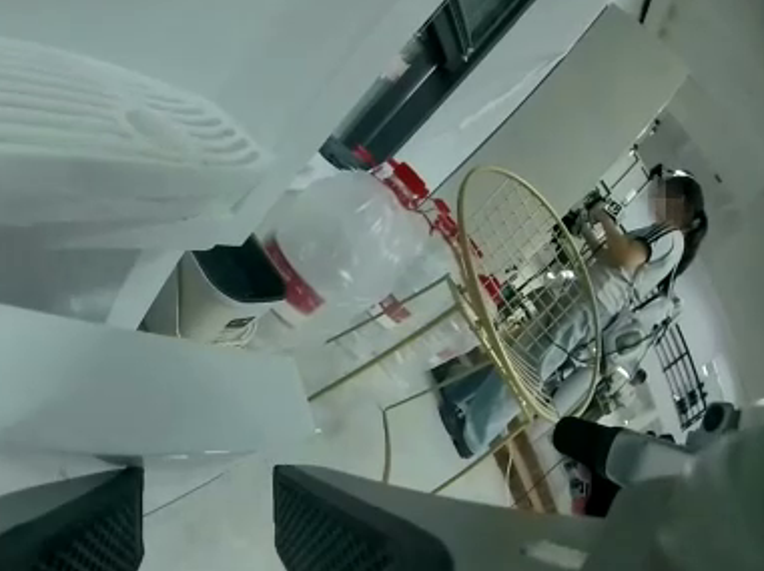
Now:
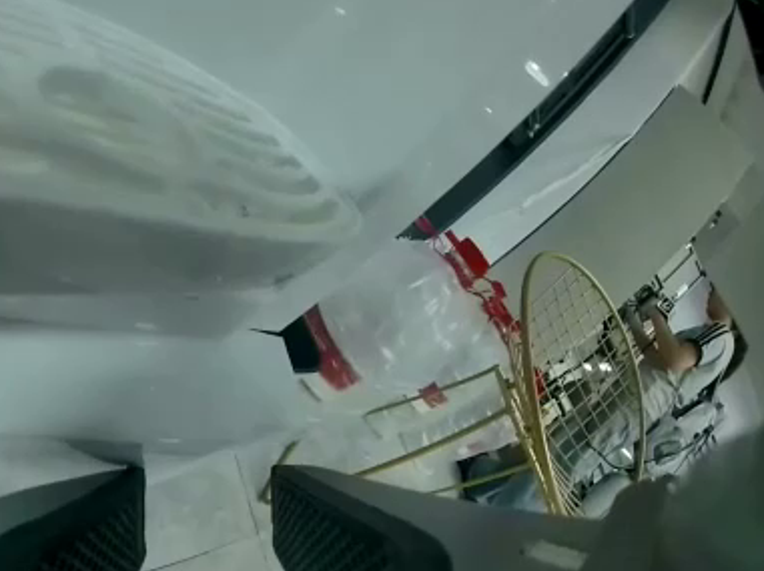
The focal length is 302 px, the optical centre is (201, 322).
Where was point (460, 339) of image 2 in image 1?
[405, 251]
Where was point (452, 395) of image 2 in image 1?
[412, 308]
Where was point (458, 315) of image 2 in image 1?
[401, 231]
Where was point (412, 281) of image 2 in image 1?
[357, 207]
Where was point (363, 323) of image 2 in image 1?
[320, 250]
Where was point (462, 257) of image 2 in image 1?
[400, 180]
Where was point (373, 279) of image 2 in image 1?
[322, 210]
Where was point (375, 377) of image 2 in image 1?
[337, 297]
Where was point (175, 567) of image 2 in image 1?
[195, 493]
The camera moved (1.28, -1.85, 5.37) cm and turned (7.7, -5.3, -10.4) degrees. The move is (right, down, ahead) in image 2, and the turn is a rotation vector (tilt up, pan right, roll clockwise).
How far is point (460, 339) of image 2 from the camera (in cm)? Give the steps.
In image 1: (405, 251)
Lens distortion: too large to triangulate
Depth by eye ≈ 37.0 cm
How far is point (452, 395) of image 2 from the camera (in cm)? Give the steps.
In image 1: (412, 308)
Lens distortion: too large to triangulate
Depth by eye ≈ 71.7 cm
